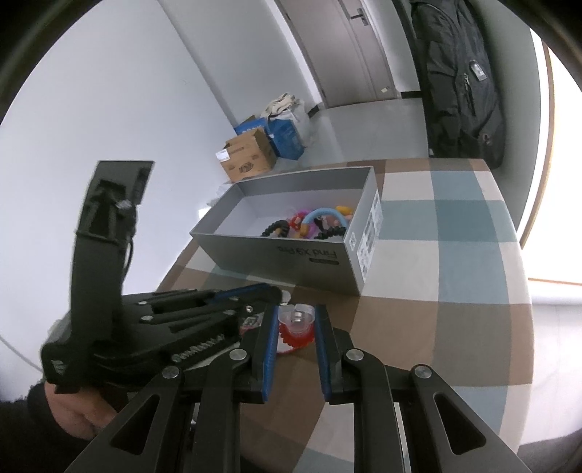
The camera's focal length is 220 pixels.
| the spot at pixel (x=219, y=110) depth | 112.6 cm |
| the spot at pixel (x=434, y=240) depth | 17.8 cm |
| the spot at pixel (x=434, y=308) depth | 14.1 cm |
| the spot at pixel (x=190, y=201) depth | 108.0 cm |
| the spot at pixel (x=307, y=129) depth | 148.5 cm |
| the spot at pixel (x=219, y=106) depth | 111.9 cm |
